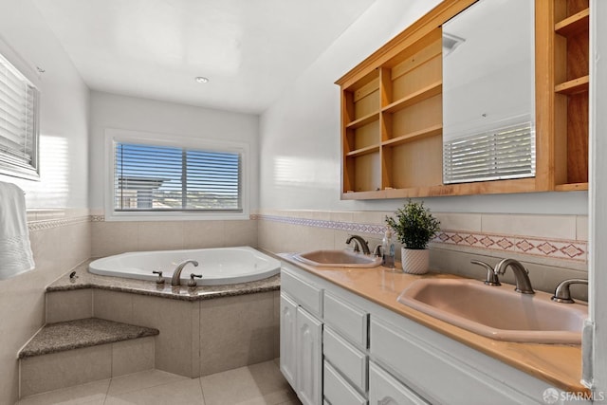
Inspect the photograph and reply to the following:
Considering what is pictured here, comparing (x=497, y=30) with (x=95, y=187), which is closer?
(x=497, y=30)

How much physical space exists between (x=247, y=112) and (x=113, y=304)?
272cm

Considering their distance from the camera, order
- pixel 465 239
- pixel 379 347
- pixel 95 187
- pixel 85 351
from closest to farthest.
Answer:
pixel 379 347, pixel 465 239, pixel 85 351, pixel 95 187

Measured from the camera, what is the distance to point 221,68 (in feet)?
9.41

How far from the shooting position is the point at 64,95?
8.36 feet

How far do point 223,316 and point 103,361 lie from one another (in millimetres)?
848

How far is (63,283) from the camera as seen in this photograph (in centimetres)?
245

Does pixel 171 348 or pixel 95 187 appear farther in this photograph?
pixel 95 187

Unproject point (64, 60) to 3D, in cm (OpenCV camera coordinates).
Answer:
(-200, -119, 258)

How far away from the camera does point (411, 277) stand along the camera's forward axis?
138cm

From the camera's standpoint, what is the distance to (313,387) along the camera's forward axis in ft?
5.06

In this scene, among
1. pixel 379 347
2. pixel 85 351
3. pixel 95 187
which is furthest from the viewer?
pixel 95 187

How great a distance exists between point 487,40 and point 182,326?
2.42 metres

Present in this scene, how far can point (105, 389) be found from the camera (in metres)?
2.01

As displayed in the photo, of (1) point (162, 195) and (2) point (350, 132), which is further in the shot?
(1) point (162, 195)

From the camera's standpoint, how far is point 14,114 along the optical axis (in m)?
1.82

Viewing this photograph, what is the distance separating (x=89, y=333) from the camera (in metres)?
2.19

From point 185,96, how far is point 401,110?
2.72 metres

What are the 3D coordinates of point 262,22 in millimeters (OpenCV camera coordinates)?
(-290, -1266, 2164)

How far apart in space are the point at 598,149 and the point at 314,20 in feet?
6.99

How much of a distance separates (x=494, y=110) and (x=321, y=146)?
154 centimetres

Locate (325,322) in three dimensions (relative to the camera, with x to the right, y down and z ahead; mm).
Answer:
(105, 567, 1448)

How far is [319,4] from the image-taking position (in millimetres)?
1994
